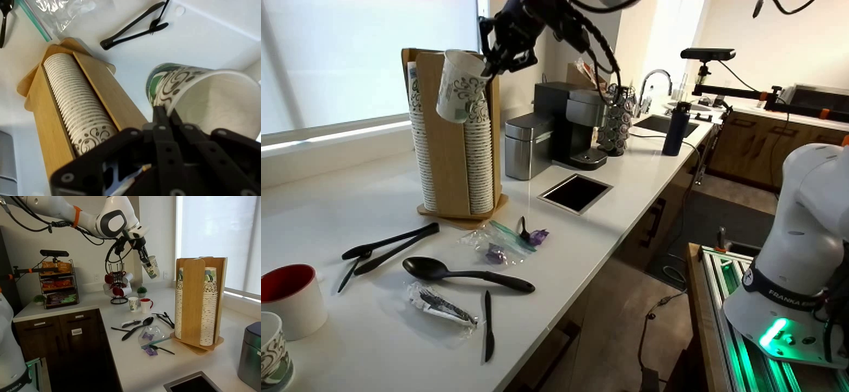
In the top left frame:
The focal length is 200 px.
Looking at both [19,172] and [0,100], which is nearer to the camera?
[0,100]

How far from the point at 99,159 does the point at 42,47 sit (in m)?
0.504

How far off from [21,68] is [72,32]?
0.167 meters

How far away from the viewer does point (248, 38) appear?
3.030ft

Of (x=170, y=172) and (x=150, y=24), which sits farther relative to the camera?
(x=150, y=24)

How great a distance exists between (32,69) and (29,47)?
6.4 cm

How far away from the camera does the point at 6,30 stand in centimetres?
45.8

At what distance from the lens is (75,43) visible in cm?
55.5

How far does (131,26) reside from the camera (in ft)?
1.987

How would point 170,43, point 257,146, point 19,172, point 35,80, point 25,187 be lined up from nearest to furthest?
point 257,146 → point 35,80 → point 170,43 → point 19,172 → point 25,187

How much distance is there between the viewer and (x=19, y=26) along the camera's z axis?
466 mm

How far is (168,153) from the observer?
0.310 feet

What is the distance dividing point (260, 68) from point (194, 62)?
1.486 ft

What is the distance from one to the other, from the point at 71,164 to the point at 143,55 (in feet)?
2.099

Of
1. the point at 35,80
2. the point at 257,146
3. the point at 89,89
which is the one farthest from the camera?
the point at 35,80

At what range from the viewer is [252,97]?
0.184 m

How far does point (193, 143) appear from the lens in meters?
0.106

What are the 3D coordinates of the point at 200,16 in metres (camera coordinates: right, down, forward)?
(0.243, -0.287, 0.704)

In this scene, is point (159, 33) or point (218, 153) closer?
point (218, 153)

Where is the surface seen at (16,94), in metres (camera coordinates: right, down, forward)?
(-0.327, -0.010, 0.566)

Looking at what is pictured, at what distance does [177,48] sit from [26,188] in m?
0.866

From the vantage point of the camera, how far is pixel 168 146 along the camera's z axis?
100mm

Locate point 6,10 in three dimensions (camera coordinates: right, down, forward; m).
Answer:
(-0.267, -0.188, 0.427)
